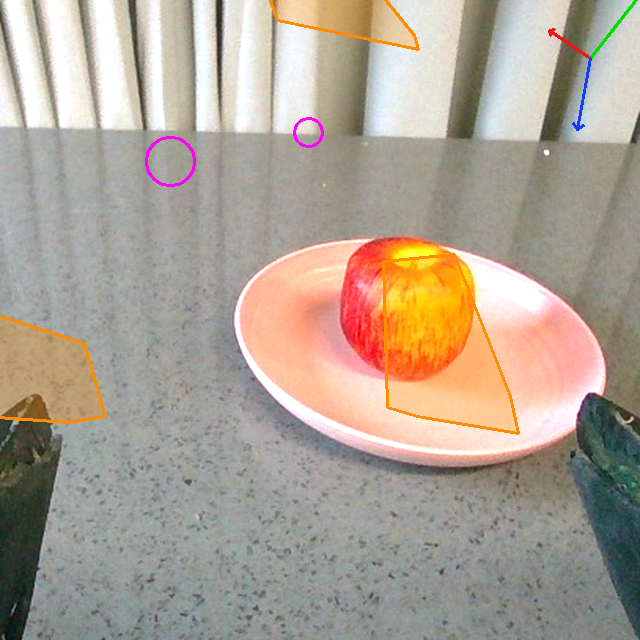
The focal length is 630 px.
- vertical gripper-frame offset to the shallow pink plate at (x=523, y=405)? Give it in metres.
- down by 0.150 metres
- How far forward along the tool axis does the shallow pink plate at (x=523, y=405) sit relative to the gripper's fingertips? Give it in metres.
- ~0.166 metres
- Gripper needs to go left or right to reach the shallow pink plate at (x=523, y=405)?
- right
